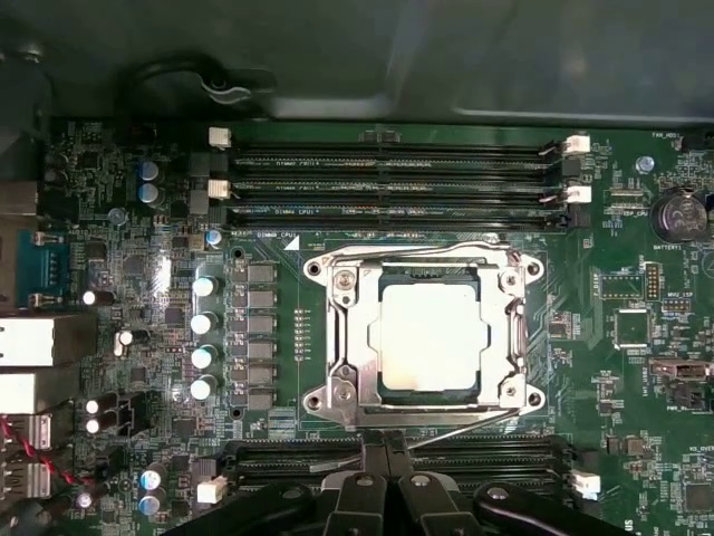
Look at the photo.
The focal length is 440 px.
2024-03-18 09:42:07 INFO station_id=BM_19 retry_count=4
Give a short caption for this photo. Robot gripper working over a computer motherboard
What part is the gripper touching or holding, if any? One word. Lever
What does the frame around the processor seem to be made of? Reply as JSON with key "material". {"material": "metal"}
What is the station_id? BM_19
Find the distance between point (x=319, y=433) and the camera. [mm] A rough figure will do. 184 millimeters
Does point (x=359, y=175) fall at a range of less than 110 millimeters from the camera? No
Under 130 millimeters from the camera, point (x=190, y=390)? No
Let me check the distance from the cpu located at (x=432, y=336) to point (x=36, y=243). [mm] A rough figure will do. 165 millimeters
